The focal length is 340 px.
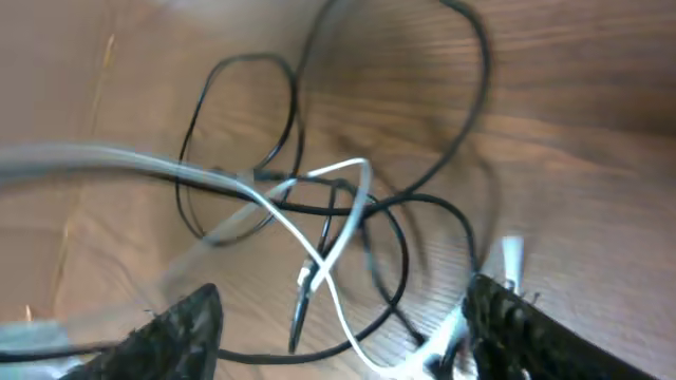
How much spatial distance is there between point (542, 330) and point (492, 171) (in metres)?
0.18

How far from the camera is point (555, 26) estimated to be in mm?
212

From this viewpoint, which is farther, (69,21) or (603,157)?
(69,21)

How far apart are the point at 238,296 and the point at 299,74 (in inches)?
9.70

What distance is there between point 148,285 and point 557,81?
1.815 feet

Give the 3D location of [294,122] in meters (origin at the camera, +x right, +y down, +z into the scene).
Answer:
(-0.042, -0.068, 0.354)

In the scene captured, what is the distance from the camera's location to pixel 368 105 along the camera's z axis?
296mm

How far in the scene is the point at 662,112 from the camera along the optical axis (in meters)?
0.17

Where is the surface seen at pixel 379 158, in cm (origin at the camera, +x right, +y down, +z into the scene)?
(3.7, -2.4, 28.1)

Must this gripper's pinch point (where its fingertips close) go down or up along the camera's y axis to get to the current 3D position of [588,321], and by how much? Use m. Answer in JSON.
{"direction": "down", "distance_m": 0.037}

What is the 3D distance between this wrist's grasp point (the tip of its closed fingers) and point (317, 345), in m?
0.22

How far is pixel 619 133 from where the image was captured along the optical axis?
0.18 metres

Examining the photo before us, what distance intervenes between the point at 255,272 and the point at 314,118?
17.1cm

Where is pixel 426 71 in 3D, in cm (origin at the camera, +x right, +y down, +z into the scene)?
(7.1, -9.1, 26.5)

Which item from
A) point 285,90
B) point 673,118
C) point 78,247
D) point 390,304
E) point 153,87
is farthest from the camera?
point 78,247

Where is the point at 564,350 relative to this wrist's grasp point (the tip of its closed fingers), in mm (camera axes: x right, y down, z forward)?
(38, -8, -39)

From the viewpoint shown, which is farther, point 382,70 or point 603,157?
point 382,70

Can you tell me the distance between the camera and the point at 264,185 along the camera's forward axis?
1.212 feet

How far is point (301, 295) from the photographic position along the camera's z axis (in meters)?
0.31

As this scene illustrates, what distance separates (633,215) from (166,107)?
0.59 m

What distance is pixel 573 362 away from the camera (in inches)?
2.10

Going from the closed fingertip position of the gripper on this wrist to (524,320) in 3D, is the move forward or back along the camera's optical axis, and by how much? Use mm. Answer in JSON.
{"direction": "back", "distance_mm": 28}

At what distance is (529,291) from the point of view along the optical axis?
0.20m

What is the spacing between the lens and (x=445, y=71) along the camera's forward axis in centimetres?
25.5

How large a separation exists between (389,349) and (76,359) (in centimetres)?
69.6

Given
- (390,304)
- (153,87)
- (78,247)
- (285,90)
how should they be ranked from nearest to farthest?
(390,304) < (285,90) < (153,87) < (78,247)

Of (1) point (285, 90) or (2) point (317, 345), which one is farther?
(1) point (285, 90)
